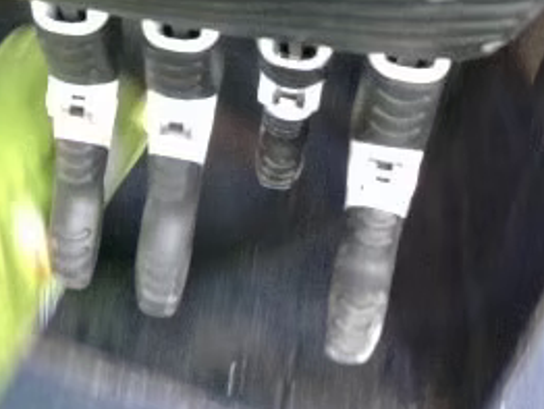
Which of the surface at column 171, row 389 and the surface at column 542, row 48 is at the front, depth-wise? surface at column 171, row 389
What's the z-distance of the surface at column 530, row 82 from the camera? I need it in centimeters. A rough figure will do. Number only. 23
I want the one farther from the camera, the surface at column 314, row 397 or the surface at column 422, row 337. surface at column 422, row 337
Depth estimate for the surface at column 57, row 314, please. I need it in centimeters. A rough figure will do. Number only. 19
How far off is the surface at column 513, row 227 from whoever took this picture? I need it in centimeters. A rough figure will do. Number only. 20
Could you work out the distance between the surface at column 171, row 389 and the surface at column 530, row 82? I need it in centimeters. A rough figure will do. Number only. 14
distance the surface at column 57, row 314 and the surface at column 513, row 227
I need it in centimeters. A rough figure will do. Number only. 12
